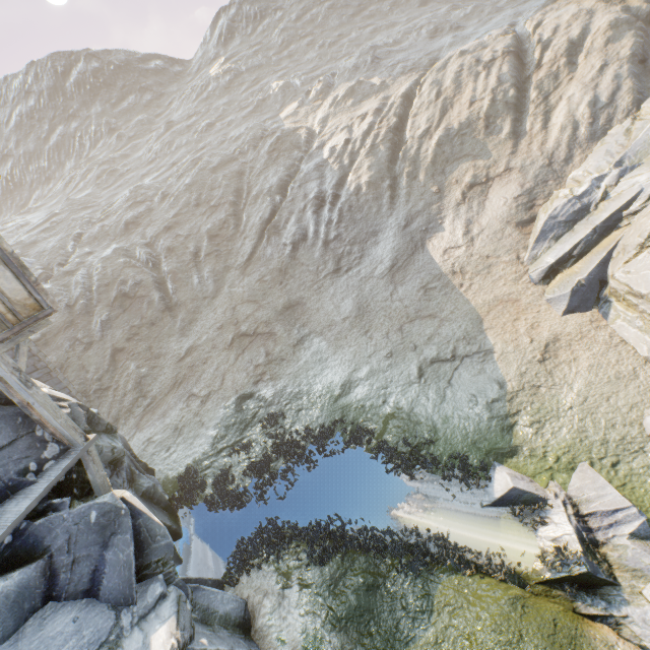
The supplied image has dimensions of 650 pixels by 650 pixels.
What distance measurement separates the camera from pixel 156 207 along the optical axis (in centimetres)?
3844

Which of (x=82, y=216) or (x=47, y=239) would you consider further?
(x=82, y=216)

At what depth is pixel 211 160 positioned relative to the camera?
41.4 m

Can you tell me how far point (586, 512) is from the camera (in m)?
8.67

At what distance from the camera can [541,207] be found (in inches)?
706

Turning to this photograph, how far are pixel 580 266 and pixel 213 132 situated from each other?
54370 mm

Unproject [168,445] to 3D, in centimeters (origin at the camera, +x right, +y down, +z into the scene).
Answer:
(-865, 664, 1792)

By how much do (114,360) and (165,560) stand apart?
20.0 m

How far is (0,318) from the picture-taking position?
6.94 metres

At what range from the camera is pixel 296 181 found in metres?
31.2

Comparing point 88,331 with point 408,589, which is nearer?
point 408,589

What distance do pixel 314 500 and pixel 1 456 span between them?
930cm

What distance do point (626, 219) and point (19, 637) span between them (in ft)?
74.3

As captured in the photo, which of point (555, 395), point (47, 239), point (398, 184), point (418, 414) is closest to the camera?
point (555, 395)

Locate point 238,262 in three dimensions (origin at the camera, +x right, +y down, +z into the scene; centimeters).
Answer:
(-749, -538, 2802)

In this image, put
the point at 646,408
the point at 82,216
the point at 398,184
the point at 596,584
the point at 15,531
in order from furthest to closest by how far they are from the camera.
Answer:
1. the point at 82,216
2. the point at 398,184
3. the point at 646,408
4. the point at 596,584
5. the point at 15,531

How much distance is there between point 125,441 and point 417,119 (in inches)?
1279

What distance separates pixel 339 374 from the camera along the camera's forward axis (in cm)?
1731

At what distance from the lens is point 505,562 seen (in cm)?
861

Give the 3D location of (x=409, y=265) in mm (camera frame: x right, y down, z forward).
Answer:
(5349, -3748, 20500)

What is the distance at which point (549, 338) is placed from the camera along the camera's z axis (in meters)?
13.2

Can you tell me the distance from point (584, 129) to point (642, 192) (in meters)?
7.70

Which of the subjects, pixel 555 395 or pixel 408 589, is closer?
pixel 408 589
